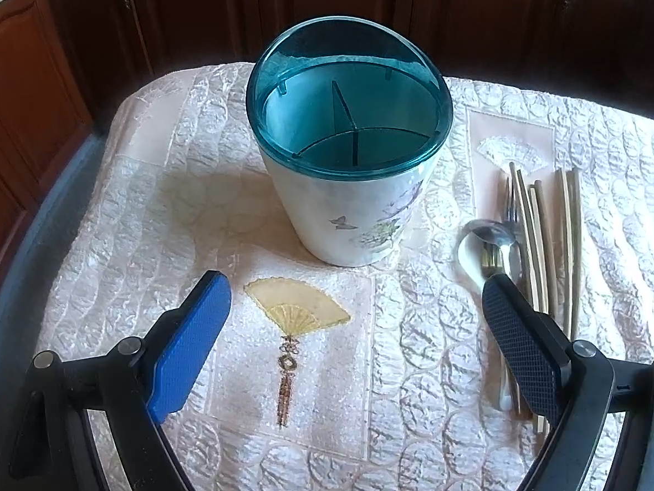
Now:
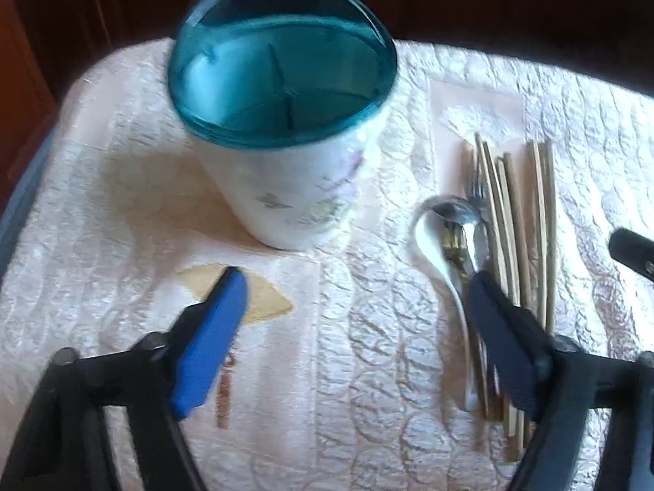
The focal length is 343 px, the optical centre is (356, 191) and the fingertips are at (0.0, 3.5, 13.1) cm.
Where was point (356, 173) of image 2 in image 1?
[414, 200]
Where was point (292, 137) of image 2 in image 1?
[370, 170]
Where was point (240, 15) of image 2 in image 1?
[307, 52]
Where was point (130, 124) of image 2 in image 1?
[188, 144]
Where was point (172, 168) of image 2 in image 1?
[233, 189]
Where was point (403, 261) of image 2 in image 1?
[447, 278]
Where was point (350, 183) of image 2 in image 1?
[408, 209]
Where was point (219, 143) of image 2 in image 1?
[302, 172]
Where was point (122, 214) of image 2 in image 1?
[184, 229]
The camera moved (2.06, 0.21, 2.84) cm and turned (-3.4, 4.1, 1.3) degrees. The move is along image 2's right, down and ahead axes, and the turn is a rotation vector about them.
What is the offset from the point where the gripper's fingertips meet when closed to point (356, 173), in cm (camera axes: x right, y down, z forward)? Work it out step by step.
Same point in image 1: (414, 200)
Lens distortion: small
With the camera's turn undone = (414, 200) rotated by (3.4, -4.1, -1.3) degrees = (389, 179)
Parallax in x = 389 - 356 = 33 px
Pixels from centre = 389 - 356 = 33 px
Depth = (focal length * move right - pixels from centre * move ahead) / parallax = (343 * 2.06 - 33 * 2.84) / 33 = (706.58 - 93.72) / 33 = 612.86 / 33 = 18.6 cm
Right of the camera = (x - centre x) * depth / focal length = (356 - 356) * 18.6 / 343 = 0.0 cm
Down from the camera = (y - centre y) * depth / focal length = (173 - 191) * 18.6 / 343 = -1.0 cm
From the fingertips = (right, down, depth) - fingertips = (0.0, -1.0, 18.6) - (0.0, 3.5, 13.1) = (0.0, -4.5, 5.5) cm
Is that point where the fingertips would close? no
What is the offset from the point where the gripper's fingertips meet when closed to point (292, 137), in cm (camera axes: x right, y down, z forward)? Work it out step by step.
Same point in image 1: (370, 170)
Lens distortion: small
With the camera's turn undone = (370, 170) rotated by (3.4, -4.1, -1.3) degrees = (345, 149)
Parallax in x = 345 - 292 = 53 px
Pixels from centre = 345 - 356 = -11 px
Depth = (focal length * move right - pixels from centre * move ahead) / parallax = (343 * 2.06 - (-11) * 2.84) / 53 = (706.58 - (-31.24)) / 53 = 737.82 / 53 = 13.9 cm
Right of the camera = (x - centre x) * depth / focal length = (292 - 356) * 13.9 / 343 = -2.6 cm
Down from the camera = (y - centre y) * depth / focal length = (137 - 191) * 13.9 / 343 = -2.2 cm
From the fingertips = (right, down, depth) - fingertips = (-2.6, -2.2, 13.9) - (0.0, 3.5, 13.1) = (-2.6, -5.7, 0.8) cm
Is that point where the fingertips would close? no
